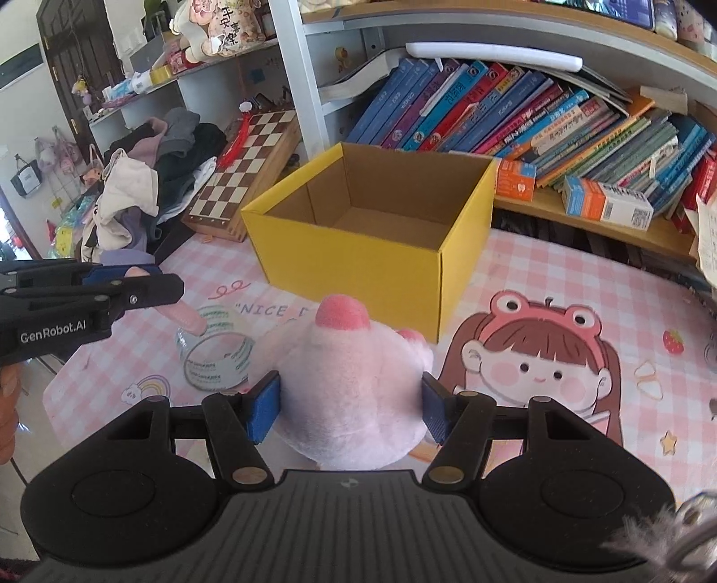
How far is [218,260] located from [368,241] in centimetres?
32.3

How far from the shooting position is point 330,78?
1.757 ft

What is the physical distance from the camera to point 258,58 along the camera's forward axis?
0.743 metres

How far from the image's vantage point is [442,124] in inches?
18.54

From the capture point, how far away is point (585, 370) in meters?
0.274

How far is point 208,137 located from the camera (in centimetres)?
64.1

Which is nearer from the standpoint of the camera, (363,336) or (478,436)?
(478,436)

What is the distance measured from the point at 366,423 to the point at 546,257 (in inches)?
15.90

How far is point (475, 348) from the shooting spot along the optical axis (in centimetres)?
32.4

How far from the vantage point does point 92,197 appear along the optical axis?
829 millimetres

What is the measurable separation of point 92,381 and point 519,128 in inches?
28.74

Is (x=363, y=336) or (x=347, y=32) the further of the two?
(x=347, y=32)

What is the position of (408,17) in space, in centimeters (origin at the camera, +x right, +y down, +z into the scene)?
(10.0, -45.0, 38.8)

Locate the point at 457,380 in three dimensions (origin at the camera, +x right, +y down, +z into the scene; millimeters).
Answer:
(107, 78, 303)

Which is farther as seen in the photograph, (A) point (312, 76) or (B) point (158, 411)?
(A) point (312, 76)

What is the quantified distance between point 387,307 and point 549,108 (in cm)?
37.2

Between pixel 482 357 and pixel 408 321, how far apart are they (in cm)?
8.6

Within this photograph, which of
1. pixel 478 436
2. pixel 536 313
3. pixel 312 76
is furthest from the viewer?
pixel 312 76

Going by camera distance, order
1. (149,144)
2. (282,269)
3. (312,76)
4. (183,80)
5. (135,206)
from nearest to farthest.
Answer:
1. (282,269)
2. (312,76)
3. (135,206)
4. (149,144)
5. (183,80)

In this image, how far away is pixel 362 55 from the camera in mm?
592

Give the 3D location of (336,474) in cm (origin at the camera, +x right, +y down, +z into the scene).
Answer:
(-0.2, 3.3, 5.7)

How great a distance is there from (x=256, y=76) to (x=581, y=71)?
83.2 cm

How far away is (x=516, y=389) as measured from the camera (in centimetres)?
28.2
